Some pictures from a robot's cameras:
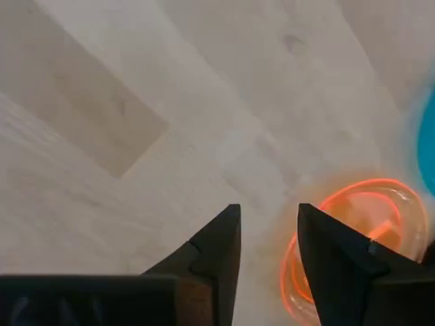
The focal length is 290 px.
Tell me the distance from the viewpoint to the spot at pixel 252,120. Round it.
The range from the camera to the spot at pixel 252,120 is 21 cm.
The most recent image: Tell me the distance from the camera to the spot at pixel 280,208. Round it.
From where the picture was taken, the spot at pixel 280,208 is about 24 cm away.
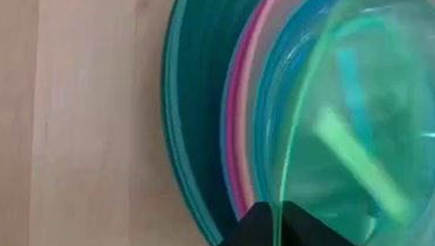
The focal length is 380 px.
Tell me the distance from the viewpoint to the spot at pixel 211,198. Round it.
The spot at pixel 211,198 lies at roughly 16 cm from the camera.
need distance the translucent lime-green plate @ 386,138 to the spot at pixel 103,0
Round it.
The 3D distance between the translucent lime-green plate @ 386,138 and the spot at pixel 103,0 comes to 16 cm.
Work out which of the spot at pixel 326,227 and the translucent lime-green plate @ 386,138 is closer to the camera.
Of the two, the spot at pixel 326,227 and the translucent lime-green plate @ 386,138, the one nearest the camera is the spot at pixel 326,227.
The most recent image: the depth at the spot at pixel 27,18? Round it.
The camera sees the spot at pixel 27,18 at a depth of 19 cm.
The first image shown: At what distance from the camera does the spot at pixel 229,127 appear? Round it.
Measured from the camera, the spot at pixel 229,127 is 20 cm away.
